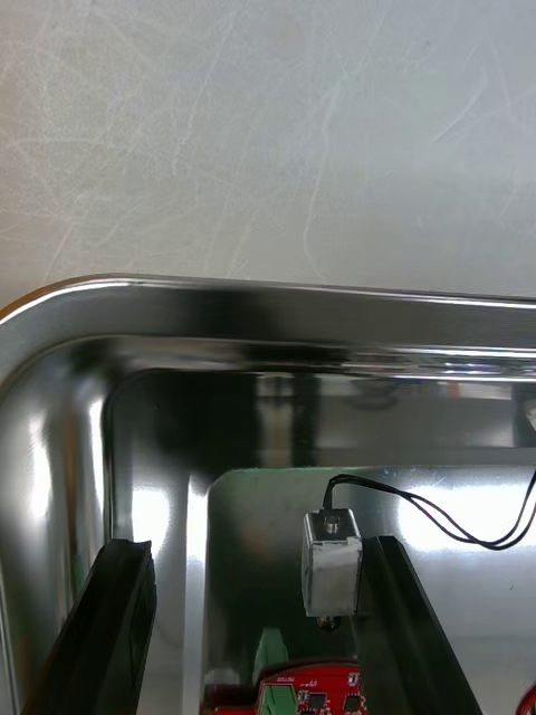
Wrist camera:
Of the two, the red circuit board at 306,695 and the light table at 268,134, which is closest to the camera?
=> The light table is in front.
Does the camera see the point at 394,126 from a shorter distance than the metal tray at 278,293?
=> No
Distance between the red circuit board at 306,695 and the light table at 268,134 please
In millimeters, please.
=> My estimate is 182 mm.
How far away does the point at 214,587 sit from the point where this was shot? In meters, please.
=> Roughly 0.142 m.
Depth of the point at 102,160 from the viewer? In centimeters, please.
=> About 10.6 cm.
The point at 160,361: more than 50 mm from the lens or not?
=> Yes
